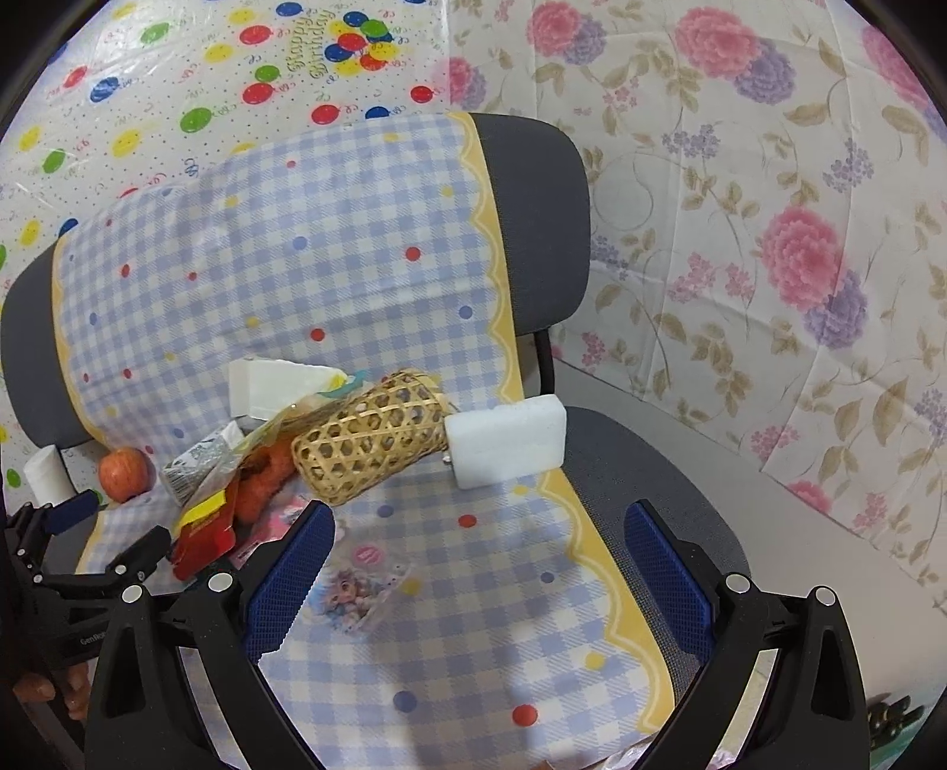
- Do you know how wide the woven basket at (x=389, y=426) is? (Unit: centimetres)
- approximately 7.8 centimeters
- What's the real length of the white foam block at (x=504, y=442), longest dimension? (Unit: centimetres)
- approximately 10.2 centimeters
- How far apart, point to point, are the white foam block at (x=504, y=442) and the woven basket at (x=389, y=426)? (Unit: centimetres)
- approximately 9.8 centimeters
